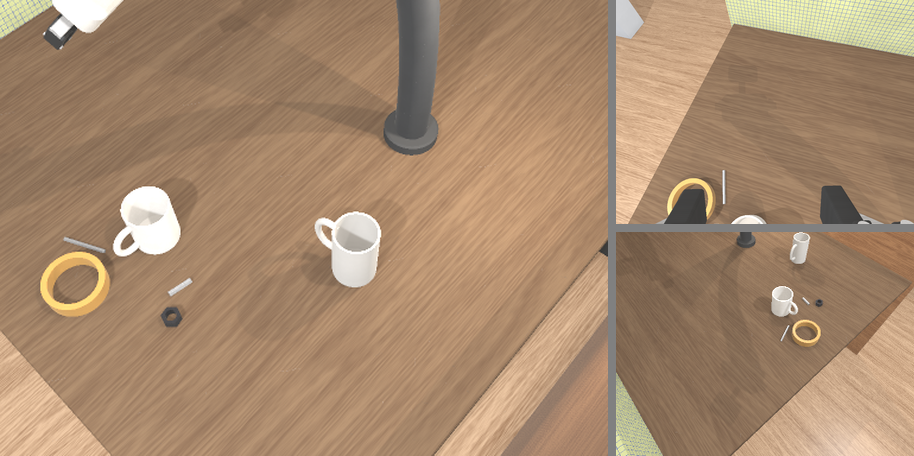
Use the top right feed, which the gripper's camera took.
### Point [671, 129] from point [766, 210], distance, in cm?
111.4 centimeters

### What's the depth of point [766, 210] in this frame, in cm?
43.1 centimeters

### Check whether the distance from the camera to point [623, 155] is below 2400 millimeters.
yes

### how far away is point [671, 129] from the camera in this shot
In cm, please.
135.1 centimeters

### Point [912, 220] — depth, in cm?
40.9 centimeters

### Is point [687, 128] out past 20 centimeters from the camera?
yes

